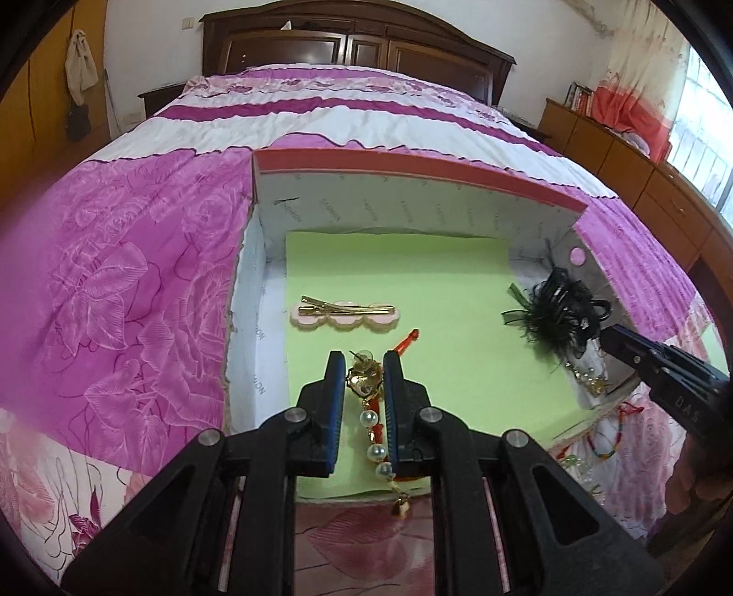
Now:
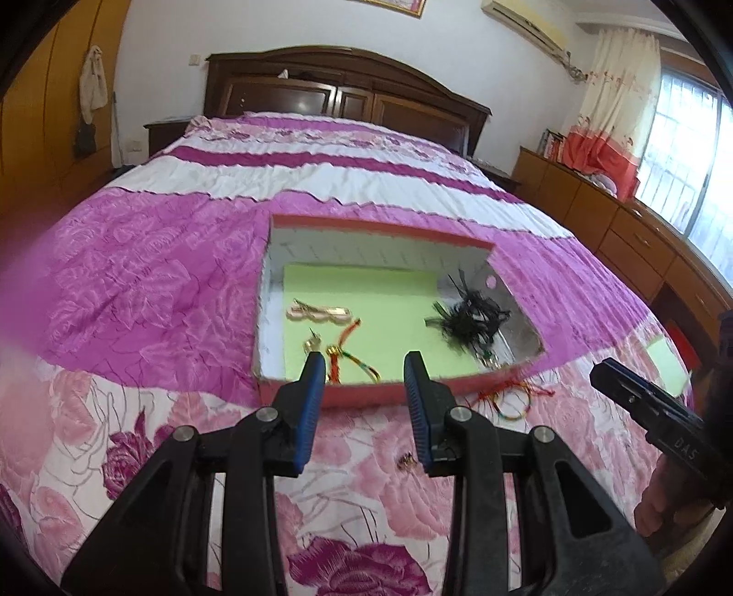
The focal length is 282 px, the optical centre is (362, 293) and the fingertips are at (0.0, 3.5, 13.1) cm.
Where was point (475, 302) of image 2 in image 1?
[568, 288]
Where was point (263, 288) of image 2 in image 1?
[248, 275]
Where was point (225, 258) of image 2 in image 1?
[199, 231]
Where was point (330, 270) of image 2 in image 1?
[360, 238]
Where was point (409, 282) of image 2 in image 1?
[475, 254]
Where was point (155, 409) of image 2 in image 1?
[105, 495]
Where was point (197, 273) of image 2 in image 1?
[158, 259]
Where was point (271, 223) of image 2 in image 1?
[254, 167]
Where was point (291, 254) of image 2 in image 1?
[295, 216]
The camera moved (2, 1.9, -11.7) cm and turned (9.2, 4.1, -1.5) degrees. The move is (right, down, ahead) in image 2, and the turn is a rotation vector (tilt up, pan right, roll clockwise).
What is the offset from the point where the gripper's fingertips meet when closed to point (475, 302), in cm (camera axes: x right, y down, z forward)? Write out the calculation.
Match in image 1: (568, 288)
Lens distortion: too large to triangulate
Depth by eye ~ 29.6 cm
Right of the camera ~ 12.6 cm
Down from the camera ~ 1.0 cm
Offset = (right, down, depth) - fingertips = (12.6, 1.0, 29.6) - (0.0, 3.5, 13.1) = (12.6, -2.5, 16.5) cm
Between the fingers? no
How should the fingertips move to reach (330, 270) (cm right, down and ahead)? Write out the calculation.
Match in image 1: (360, 238)
Lens distortion: small
Without the rotation = (360, 238) rotated by (-9.2, -4.1, 1.5) degrees = (341, 284)
Shift in y = 284 - 270 = 14 px
Pixels from centre = 284 - 293 = -9 px
Depth = (focal length * move down - pixels from centre * move ahead) / shift = (282 * 1.9 - (-9) * (-11.7)) / 14 = (535.8 - 105.3) / 14 = 430.5 / 14 = 30.8 cm
Right of the camera = (x - centre x) * depth / focal length = (330 - 362) * 30.8 / 282 = -3.5 cm
Down from the camera = (y - centre y) * depth / focal length = (270 - 293) * 30.8 / 282 = -2.5 cm
Offset = (right, down, depth) - fingertips = (-3.5, -2.5, 30.8) - (0.0, 3.5, 13.1) = (-3.5, -6.0, 17.7) cm
Between the fingers? no
